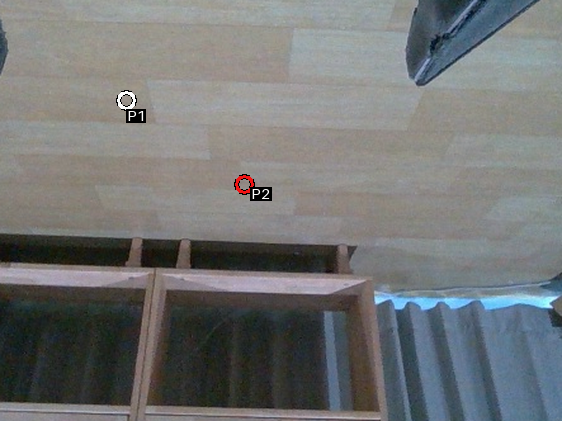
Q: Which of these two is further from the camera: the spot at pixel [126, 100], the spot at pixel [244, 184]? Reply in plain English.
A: The spot at pixel [244, 184] lies farther out.
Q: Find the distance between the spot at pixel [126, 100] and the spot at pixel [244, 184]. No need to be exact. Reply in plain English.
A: About 37 cm apart.
